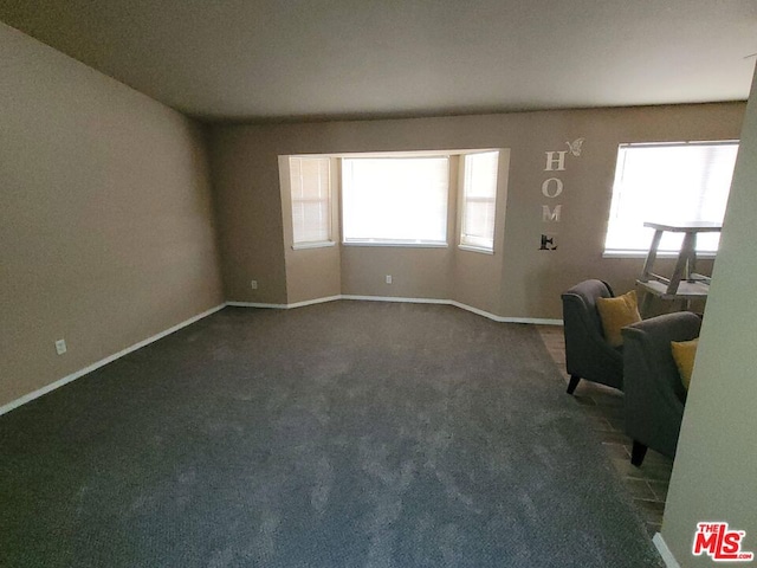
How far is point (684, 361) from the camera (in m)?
1.807
